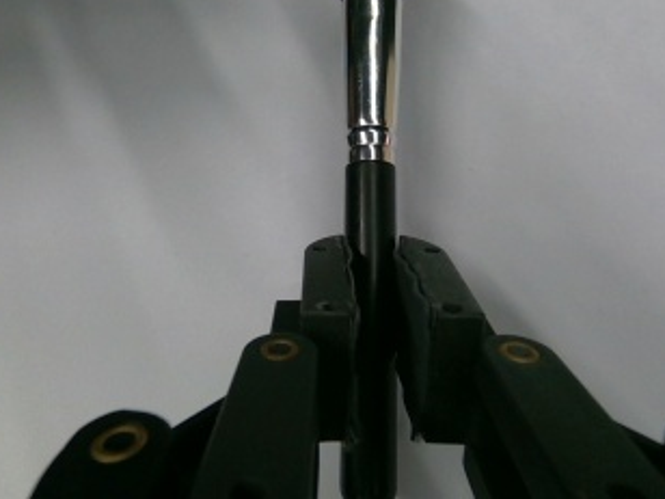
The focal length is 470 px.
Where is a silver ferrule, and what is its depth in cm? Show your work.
Location: (372, 3)
Edges: (348, 74), (398, 74)
Size in the image = 398 − 348 = 50 px
Actual size ≈ 1.0 cm
Depth = focal length × actual size ÷ size in the image = 470 × 1.0 ÷ 50 = 9.4 cm
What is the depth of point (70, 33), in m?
0.176
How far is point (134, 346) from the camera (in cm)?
13.5
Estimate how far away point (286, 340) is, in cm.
6.9
